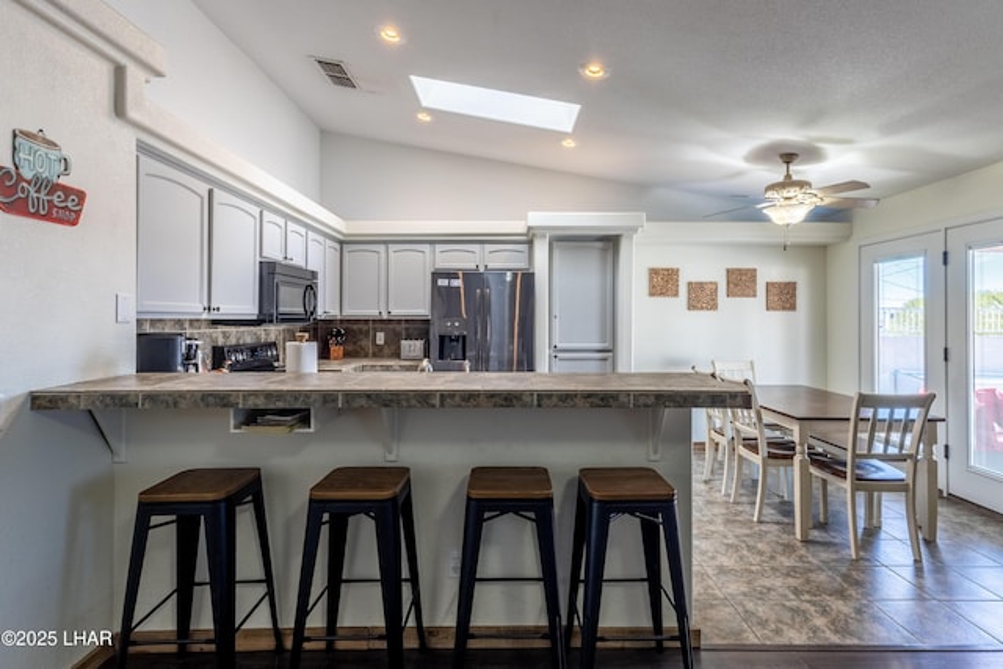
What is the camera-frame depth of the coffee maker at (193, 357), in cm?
268.4
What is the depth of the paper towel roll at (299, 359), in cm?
215.8
